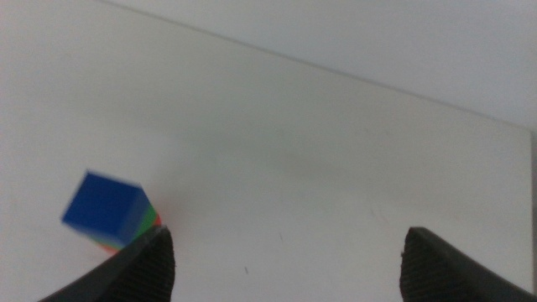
[INFO] the cube ahead of fingertips along the approach axis (centimeters): 18
[INFO] TCP lateral offset to the cube (centimeters; use signs: + is left): 14
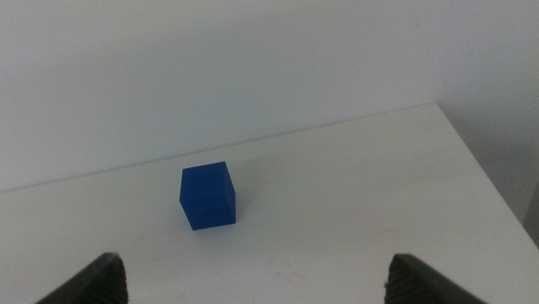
[INFO] the blue cube ahead of fingertips along the approach axis (centimeters): 32
[INFO] TCP lateral offset to the blue cube (centimeters; positive means left): 4
